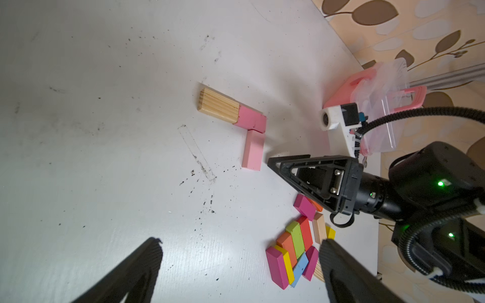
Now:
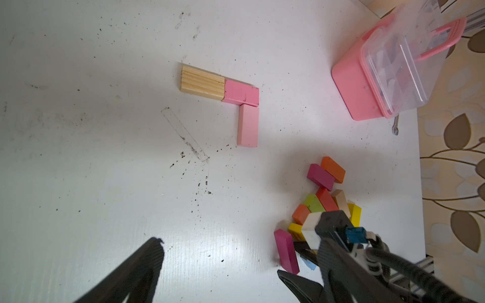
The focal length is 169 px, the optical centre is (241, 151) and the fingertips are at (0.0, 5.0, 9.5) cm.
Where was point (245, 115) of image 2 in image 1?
[253, 140]
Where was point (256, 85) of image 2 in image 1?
[264, 114]
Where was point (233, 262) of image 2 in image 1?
[226, 281]
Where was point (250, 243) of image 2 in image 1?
[243, 262]
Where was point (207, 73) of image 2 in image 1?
[225, 97]
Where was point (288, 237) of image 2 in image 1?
[278, 255]
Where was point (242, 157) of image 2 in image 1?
[245, 179]
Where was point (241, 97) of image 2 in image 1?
[251, 123]
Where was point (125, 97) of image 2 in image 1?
[145, 110]
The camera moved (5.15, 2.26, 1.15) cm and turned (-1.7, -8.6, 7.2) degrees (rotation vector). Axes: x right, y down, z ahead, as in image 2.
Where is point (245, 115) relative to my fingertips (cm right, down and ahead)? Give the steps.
Same point in image 1: (253, 140)
Lens distortion: small
Without the rotation = (253, 140) rotated by (1.7, 8.6, -7.2) degrees = (277, 132)
Shift in x = 277 − 245 = 32 px
Pixels from centre = 277 − 241 = 36 px
Depth = (focal length × move right − pixels from centre × move ahead) ÷ shift = (169 × 5.15 − 36 × 1.15) ÷ 32 = (870.35 − 41.4) ÷ 32 = 828.95 ÷ 32 = 25.9 cm
Right of the camera ≈ 0.7 cm
Down from the camera ≈ -5.1 cm
Offset = (right, down, depth) − fingertips = (0.7, -5.1, 25.9) − (0.0, 5.0, 9.5) = (0.7, -10.1, 16.4) cm
Would closing now pinch that exact spot? no
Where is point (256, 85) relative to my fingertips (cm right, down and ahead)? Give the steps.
Same point in image 1: (264, 114)
Lens distortion: small
Without the rotation = (264, 114) rotated by (1.7, 8.6, -7.2) degrees = (285, 103)
Shift in x = 285 − 256 = 29 px
Pixels from centre = 285 − 241 = 44 px
Depth = (focal length × move right − pixels from centre × move ahead) ÷ shift = (169 × 5.15 − 44 × 1.15) ÷ 29 = (870.35 − 50.6) ÷ 29 = 819.75 ÷ 29 = 28.3 cm
Right of the camera ≈ 2.5 cm
Down from the camera ≈ -10.2 cm
Offset = (right, down, depth) − fingertips = (2.5, -10.2, 28.3) − (0.0, 5.0, 9.5) = (2.5, -15.2, 18.8) cm
Would closing now pinch that exact spot? no
